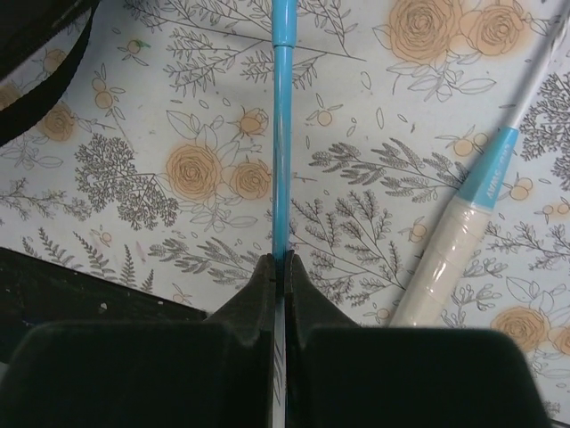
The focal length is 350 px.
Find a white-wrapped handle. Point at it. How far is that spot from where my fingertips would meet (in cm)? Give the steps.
Where the fingertips would meet: at (282, 263), depth ≈ 14.9 cm
White-wrapped handle: at (460, 231), depth ≈ 21.3 cm
Ahead = object depth - fingertip depth = 21.3 - 14.9 = 6.4 cm
Right of the fingertips ≈ 10.8 cm
Down from the fingertips ≈ -1.1 cm
Straight-line distance = √(ahead² + right² + down²) = √(6.4² + 10.8² + (-1.1)²) = 12.6 cm
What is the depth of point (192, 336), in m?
0.033
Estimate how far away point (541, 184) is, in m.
0.220
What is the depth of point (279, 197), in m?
0.138
